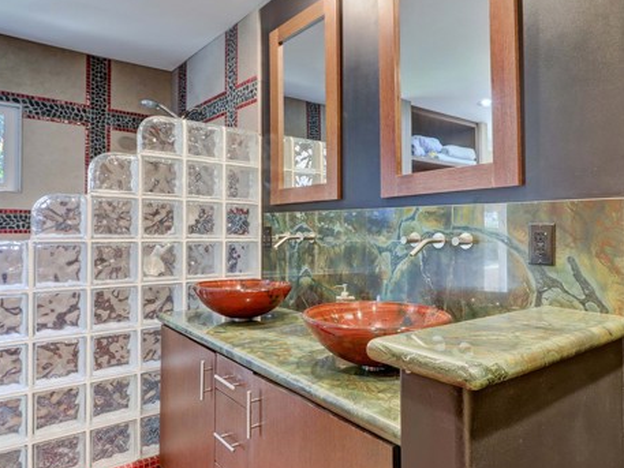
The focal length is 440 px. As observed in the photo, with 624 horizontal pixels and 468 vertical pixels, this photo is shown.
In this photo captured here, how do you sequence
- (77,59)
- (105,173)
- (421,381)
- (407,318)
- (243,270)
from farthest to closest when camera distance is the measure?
(77,59)
(243,270)
(105,173)
(407,318)
(421,381)

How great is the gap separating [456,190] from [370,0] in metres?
0.91

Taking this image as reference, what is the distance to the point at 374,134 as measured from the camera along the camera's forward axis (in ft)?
5.74

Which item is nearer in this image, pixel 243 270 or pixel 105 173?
pixel 105 173

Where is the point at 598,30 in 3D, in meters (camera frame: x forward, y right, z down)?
(1.11, 0.74, -0.52)

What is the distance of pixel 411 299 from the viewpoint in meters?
1.57

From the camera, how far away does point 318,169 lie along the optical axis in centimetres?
205

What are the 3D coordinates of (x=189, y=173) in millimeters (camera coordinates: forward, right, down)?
(2180, -617, -303)

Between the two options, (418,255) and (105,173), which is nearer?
(418,255)

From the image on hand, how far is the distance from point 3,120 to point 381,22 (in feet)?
8.19

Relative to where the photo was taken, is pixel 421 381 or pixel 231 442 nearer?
pixel 421 381

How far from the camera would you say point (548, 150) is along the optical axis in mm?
1211

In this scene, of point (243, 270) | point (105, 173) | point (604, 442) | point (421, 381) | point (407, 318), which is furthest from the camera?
point (243, 270)

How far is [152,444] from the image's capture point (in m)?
2.14

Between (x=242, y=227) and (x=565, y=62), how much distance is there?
5.52 feet

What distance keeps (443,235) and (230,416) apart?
37.0 inches

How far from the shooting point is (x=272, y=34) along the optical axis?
232 centimetres

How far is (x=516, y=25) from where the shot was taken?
4.15ft

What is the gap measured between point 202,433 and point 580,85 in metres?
1.70

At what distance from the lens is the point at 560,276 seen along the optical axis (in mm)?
1161

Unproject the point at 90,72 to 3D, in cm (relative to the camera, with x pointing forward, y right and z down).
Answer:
(306, -156, -114)

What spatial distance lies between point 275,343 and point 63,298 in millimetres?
1026

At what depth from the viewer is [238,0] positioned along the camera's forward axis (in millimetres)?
2361
